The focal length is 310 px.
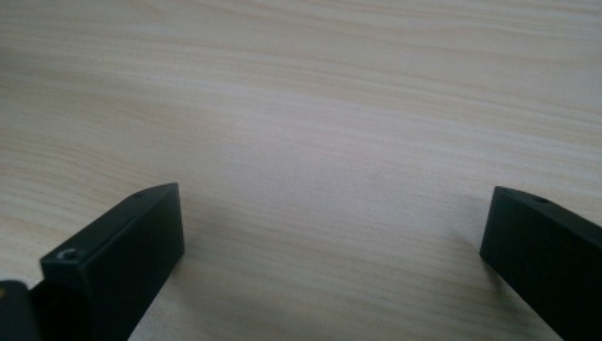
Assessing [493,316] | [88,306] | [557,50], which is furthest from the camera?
[557,50]

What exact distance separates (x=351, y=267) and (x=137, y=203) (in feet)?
0.21

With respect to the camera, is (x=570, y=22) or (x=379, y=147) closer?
(x=379, y=147)

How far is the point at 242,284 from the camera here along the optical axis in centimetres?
9.4

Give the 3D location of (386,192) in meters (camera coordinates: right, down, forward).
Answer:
(0.030, 0.008, 0.107)

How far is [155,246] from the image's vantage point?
0.222 ft

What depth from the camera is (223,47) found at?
0.14 m

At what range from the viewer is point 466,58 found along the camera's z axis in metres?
0.14

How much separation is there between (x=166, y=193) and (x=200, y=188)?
3.6 cm

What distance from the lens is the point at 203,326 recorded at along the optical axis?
0.09 meters

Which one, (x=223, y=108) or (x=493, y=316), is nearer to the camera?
(x=493, y=316)

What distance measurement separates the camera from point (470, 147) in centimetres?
11.5

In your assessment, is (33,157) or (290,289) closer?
(290,289)

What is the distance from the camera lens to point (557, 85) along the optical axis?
0.13 metres

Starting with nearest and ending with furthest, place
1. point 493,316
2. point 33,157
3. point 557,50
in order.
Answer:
point 493,316
point 33,157
point 557,50

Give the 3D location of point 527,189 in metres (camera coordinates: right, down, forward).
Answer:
(0.079, 0.007, 0.107)

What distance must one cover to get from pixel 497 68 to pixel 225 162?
0.397 ft

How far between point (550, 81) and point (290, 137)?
11.2 cm

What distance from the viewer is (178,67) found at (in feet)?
0.44

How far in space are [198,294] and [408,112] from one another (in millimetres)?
99

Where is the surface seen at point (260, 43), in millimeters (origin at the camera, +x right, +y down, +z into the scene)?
(-18, -57, 139)

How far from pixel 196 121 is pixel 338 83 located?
60mm

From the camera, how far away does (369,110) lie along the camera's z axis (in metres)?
0.12
